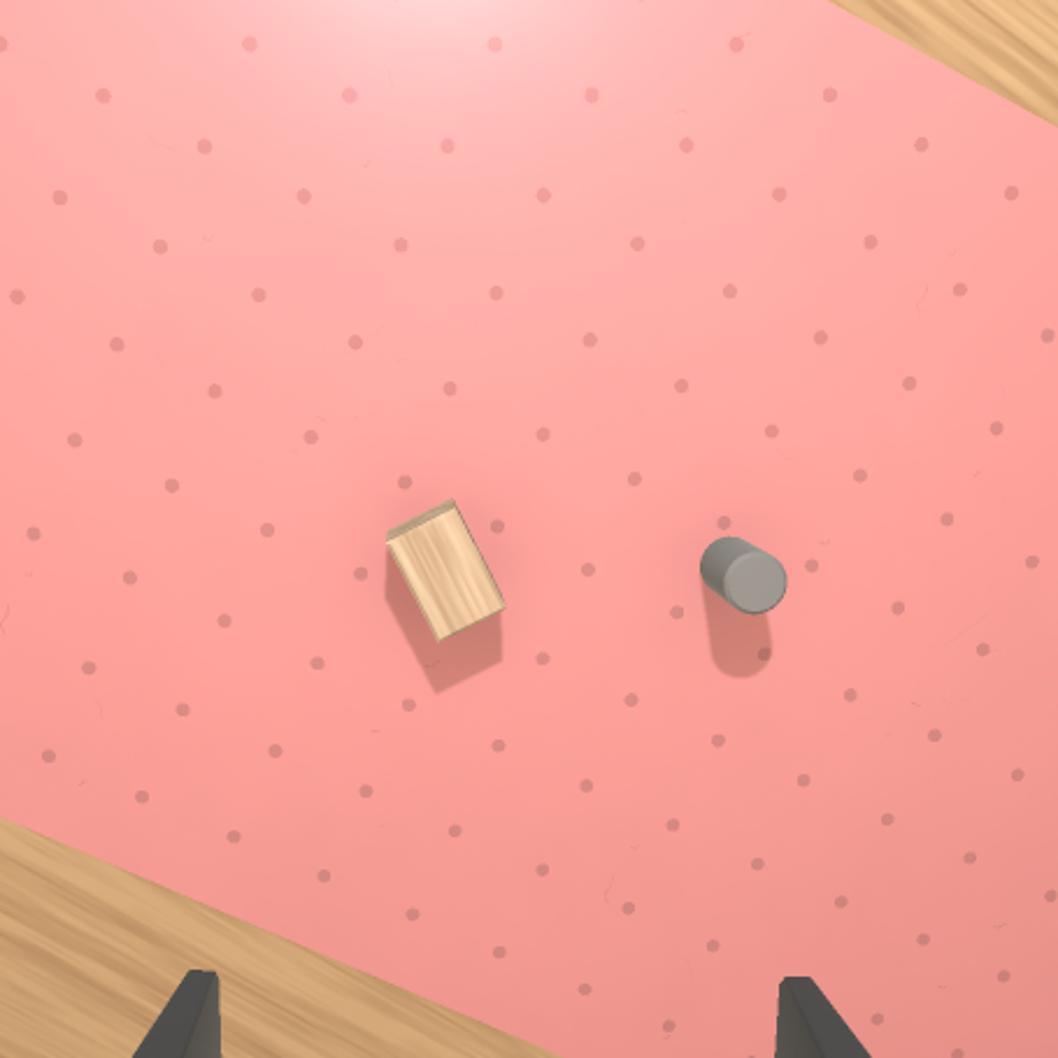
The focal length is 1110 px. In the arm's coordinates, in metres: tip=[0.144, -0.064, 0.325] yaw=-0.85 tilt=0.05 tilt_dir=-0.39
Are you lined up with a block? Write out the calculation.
Block: pixel (445, 570)
Spot straight below the gripper: (442, 588)
Error right in the picture: about 0.000 m
Error up in the picture: about 0.006 m
Picture right, in the arm's axes = (cos(yaw), sin(yaw)) = (cos(-0.85), sin(-0.85)) = (0.660, -0.751)
Picture up, in the arm's axes = (-sin(yaw), cos(yaw)) = (0.751, 0.660)
Move = error right * picture right + error up * picture up = 0.000 * (0.660, -0.751) + 0.006 * (0.751, 0.660) = (0.005, 0.004) m
New position = tip + move = (0.144, -0.064) + (0.005, 0.004) = (0.149, -0.060) m
Length of the move = sqrt(0.005^2 + 0.004^2) = 0.006 m
Lined up (within 0.02 m)? 0.006 < 0.02, so yes
